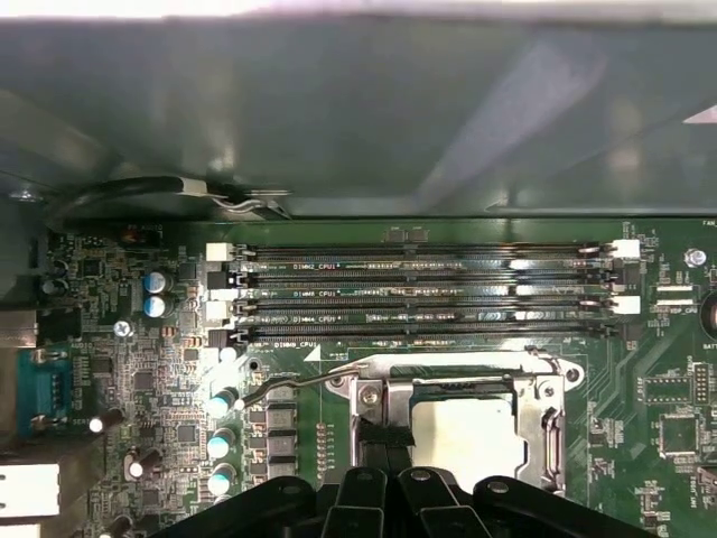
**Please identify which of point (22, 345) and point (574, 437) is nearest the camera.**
point (22, 345)

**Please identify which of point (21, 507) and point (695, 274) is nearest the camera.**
point (21, 507)

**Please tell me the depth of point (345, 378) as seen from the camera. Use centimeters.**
17.6

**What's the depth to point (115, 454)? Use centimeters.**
17.3

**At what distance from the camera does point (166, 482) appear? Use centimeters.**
17.4

